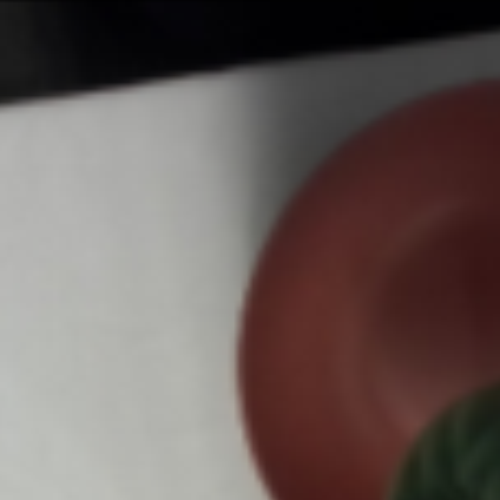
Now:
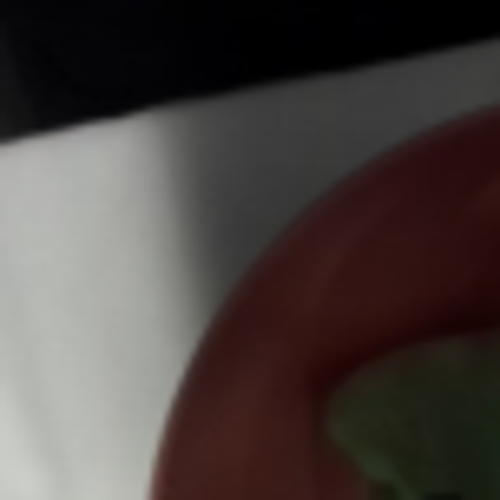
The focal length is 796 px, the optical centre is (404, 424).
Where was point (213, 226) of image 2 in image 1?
[279, 155]
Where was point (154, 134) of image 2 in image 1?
[244, 89]
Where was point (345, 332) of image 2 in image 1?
[365, 230]
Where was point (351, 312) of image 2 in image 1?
[370, 217]
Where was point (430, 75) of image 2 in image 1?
[433, 60]
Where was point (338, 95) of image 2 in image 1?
[370, 70]
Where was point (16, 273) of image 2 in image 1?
[144, 178]
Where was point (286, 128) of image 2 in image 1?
[333, 90]
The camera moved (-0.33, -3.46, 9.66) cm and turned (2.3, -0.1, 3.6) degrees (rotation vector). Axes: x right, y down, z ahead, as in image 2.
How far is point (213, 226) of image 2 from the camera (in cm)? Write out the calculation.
Same point in image 1: (279, 155)
Lens distortion: small
Without the rotation = (279, 155) rotated by (-2.3, 0.1, -3.6) degrees = (267, 198)
Shift in x = 267 - 213 = 54 px
Pixels from centre = 267 - 404 = -137 px
Depth = (focal length * move right - pixels from centre * move ahead) / shift = (796 * (-0.33) - (-137) * 9.66) / 54 = (-262.68 - (-1323.42)) / 54 = 1060.74 / 54 = 19.6 cm
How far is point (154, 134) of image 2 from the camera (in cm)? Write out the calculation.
Same point in image 1: (244, 89)
Lens distortion: small
Without the rotation = (244, 89) rotated by (-2.3, 0.1, -3.6) degrees = (229, 137)
Shift in x = 229 - 154 = 75 px
Pixels from centre = 229 - 404 = -175 px
Depth = (focal length * move right - pixels from centre * move ahead) / shift = (796 * (-0.33) - (-175) * 9.66) / 75 = (-262.68 - (-1690.5)) / 75 = 1427.82 / 75 = 19.0 cm
